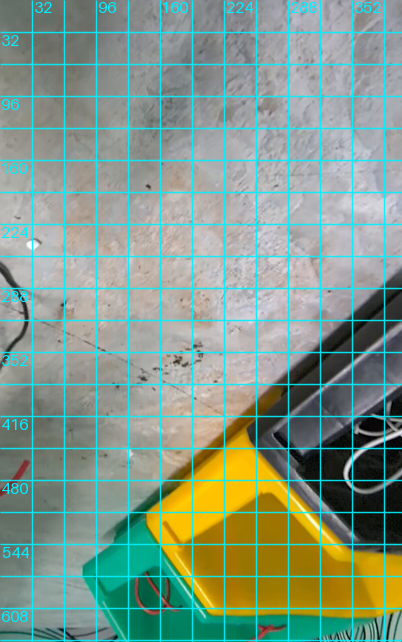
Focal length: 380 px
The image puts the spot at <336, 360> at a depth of 19 centimetres.
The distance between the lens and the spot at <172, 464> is 30 centimetres.
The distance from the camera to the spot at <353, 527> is 21 centimetres.
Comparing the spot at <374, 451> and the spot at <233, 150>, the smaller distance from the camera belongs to the spot at <233, 150>.
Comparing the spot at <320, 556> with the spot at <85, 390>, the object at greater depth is the spot at <320, 556>.
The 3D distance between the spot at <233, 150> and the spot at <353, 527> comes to 18 centimetres.
